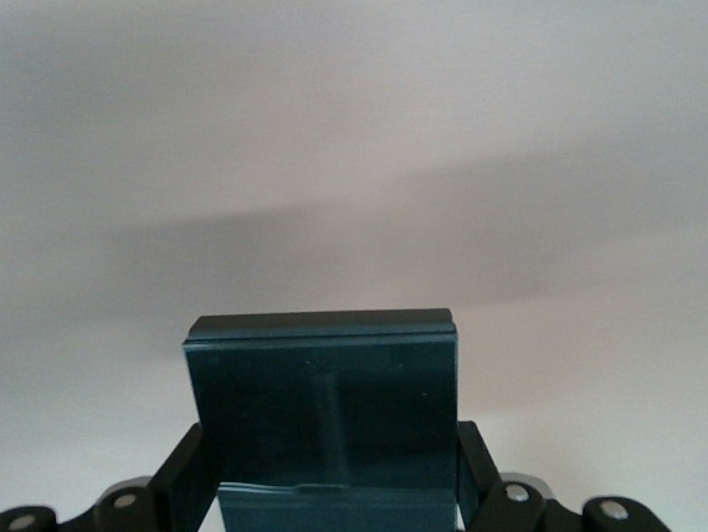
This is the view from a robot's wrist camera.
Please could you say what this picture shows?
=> It shows a dark teal, glossy panel held between black arms with silver screws, in front of a plain, pale grey surface.
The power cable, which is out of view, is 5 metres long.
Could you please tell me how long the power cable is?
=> 5 metres.
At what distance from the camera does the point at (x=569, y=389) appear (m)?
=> 0.329 metres
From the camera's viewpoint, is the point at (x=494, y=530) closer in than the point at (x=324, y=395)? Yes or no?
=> Yes
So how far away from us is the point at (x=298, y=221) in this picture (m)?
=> 0.242 metres
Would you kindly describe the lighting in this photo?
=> The lighting is soft and rather dim, with faint blurry shadows across the background.
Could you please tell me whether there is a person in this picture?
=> No, there is no person in view.
